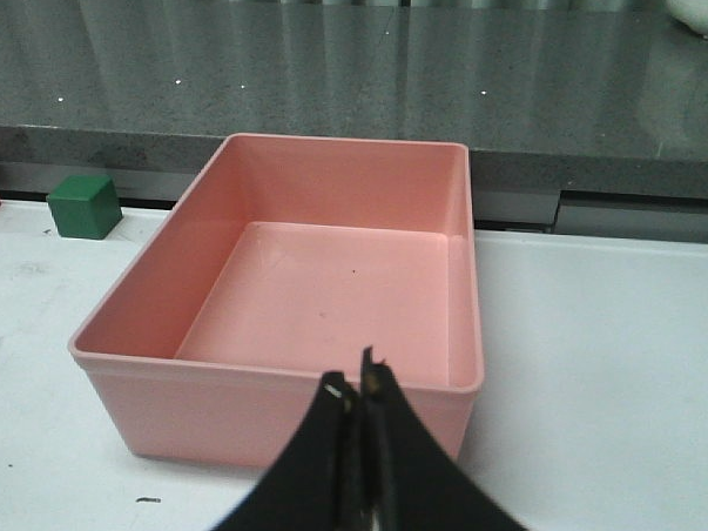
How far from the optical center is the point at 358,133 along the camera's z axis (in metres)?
0.60

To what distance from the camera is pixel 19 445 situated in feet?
1.32

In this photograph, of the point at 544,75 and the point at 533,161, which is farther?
the point at 544,75

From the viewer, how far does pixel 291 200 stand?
60.2 centimetres

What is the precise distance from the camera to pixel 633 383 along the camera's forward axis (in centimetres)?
44.5

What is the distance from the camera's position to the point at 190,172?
621 millimetres

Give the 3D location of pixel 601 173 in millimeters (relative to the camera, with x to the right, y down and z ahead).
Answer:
(237, -88, 559)

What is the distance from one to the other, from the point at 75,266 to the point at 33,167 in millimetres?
161

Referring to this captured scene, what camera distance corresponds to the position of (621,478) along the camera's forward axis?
380mm

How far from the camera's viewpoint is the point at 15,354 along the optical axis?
47.4 centimetres

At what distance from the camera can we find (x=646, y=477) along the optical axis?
38.0 centimetres

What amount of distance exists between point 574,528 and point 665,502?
63mm

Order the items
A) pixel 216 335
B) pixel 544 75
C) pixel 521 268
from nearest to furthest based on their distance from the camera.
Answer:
pixel 216 335, pixel 521 268, pixel 544 75

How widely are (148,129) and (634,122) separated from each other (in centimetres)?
51.1

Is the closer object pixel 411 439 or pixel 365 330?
pixel 411 439

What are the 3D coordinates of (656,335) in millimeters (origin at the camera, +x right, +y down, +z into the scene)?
(251, 58, 487)

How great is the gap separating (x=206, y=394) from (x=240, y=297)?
190 mm

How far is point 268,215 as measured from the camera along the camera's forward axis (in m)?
0.62

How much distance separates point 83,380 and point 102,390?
11.8 centimetres

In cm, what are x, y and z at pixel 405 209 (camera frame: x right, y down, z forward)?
(5.3, -5.7, 59.2)

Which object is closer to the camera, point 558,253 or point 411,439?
point 411,439

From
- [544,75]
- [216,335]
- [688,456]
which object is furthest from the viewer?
[544,75]

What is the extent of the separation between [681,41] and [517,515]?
78.0cm
